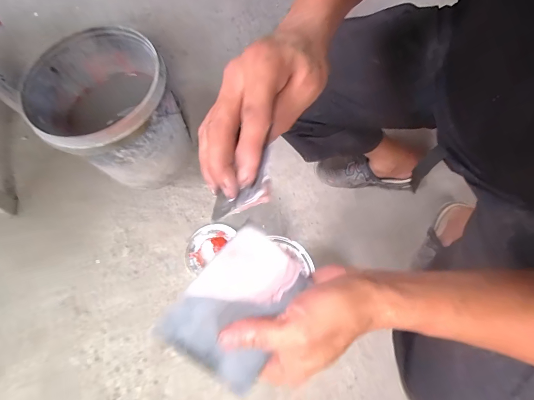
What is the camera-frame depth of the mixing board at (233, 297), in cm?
25.7
